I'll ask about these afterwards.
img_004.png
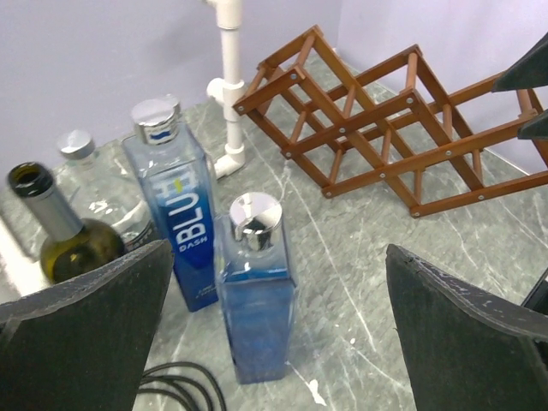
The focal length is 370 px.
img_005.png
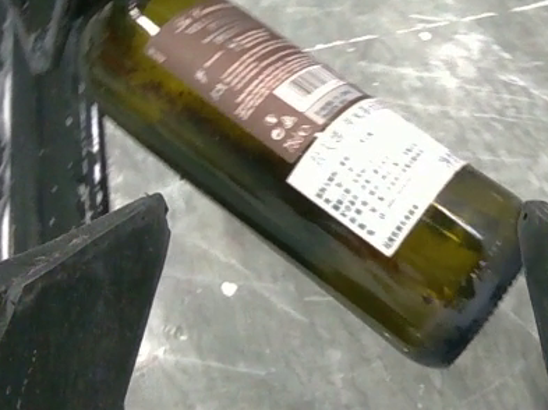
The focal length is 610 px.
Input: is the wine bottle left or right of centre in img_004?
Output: Left.
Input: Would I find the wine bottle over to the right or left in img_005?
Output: Right.
